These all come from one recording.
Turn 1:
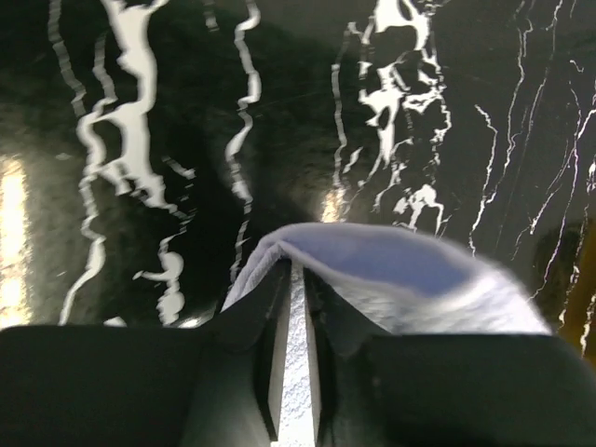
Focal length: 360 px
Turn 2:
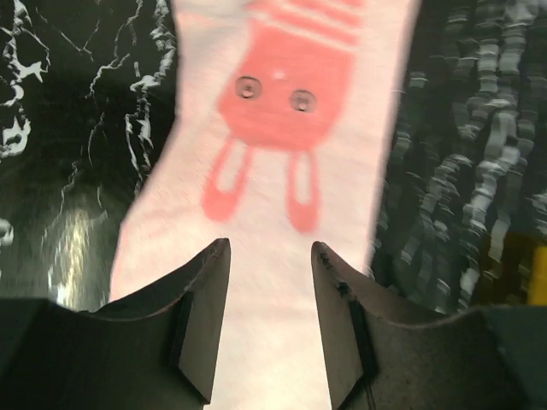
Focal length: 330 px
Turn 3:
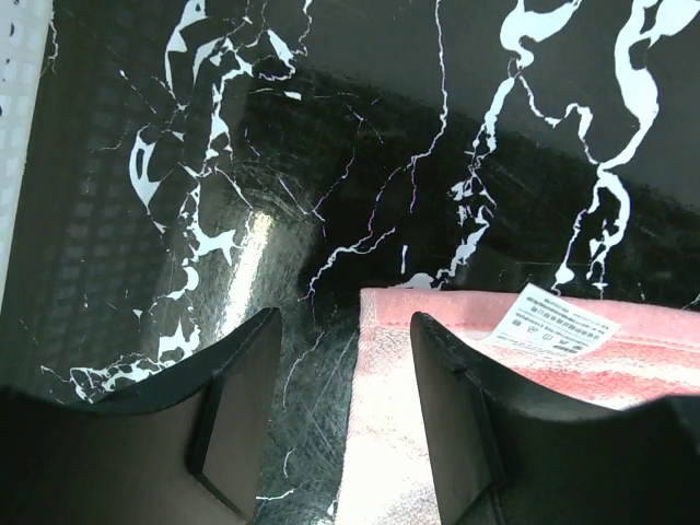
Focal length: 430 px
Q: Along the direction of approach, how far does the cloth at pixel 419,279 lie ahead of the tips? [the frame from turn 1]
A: Something like 0.8 inches.
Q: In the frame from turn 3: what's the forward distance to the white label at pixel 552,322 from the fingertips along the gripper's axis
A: 0.3 inches.
